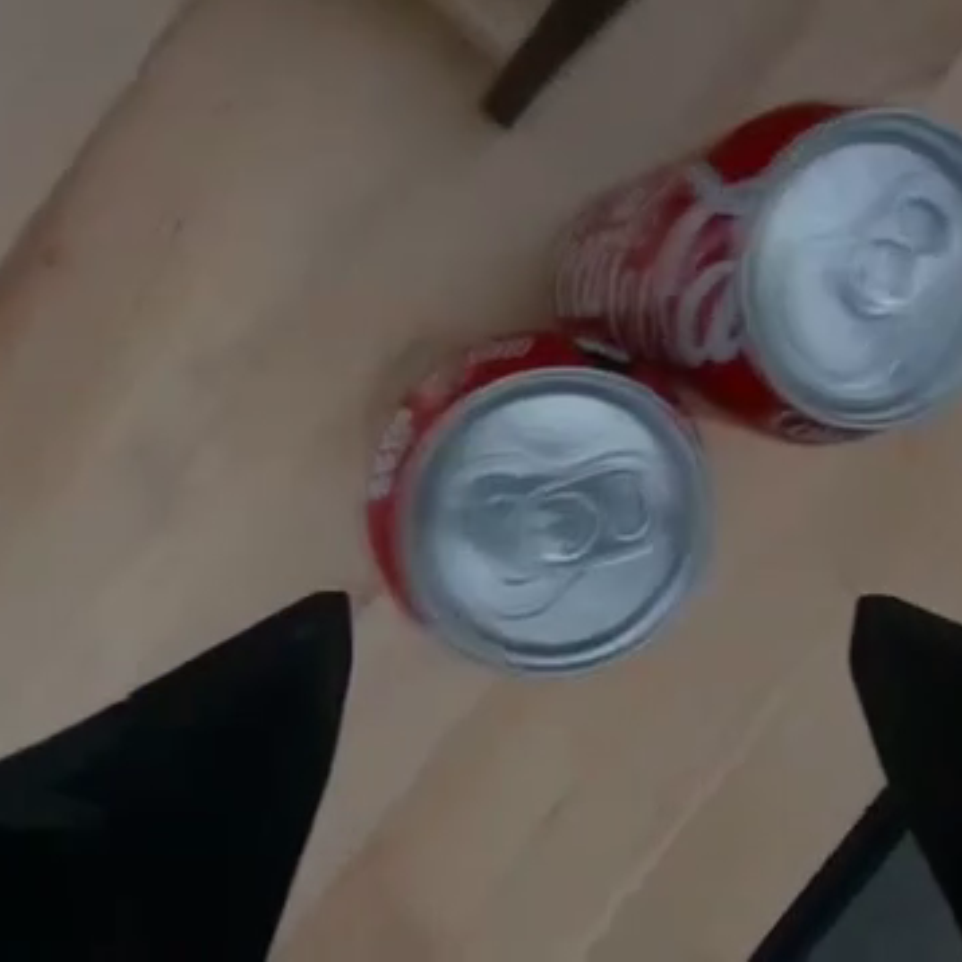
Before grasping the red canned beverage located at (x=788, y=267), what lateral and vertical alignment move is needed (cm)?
Right: 3.6 centimetres, up: 3.9 centimetres
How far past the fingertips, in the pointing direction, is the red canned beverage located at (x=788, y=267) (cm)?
6.3 centimetres
